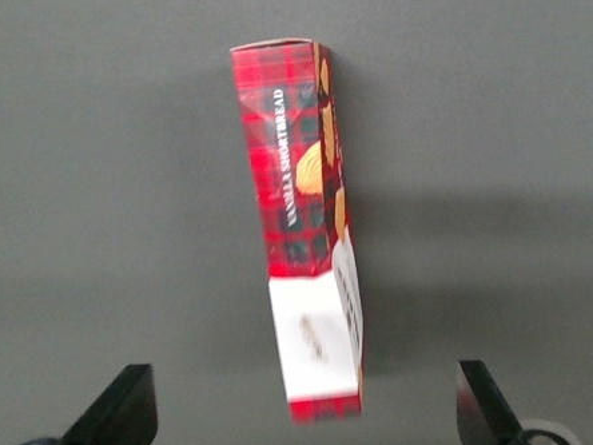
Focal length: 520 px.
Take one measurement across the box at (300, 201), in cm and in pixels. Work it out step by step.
Physical size ≈ 21.3 cm
Endpoints: (278, 39), (331, 415)
Apparent size = √((331 - 278)² + (415 - 39)²) = 380 px
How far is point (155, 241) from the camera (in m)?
0.38
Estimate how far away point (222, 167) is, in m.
0.37
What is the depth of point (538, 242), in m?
0.37
